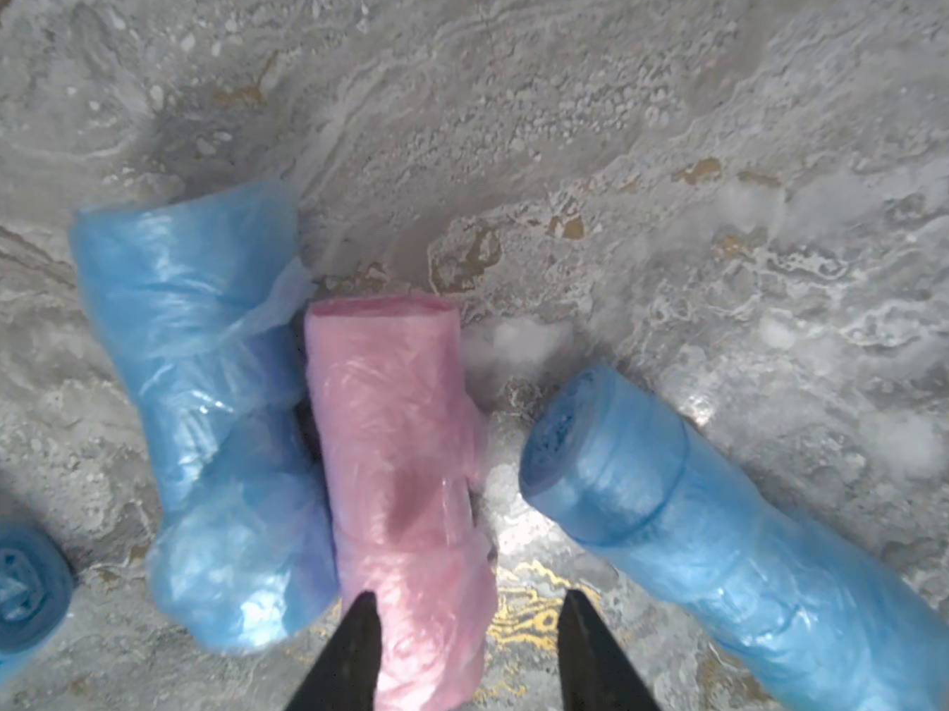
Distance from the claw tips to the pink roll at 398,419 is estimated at four centimetres.
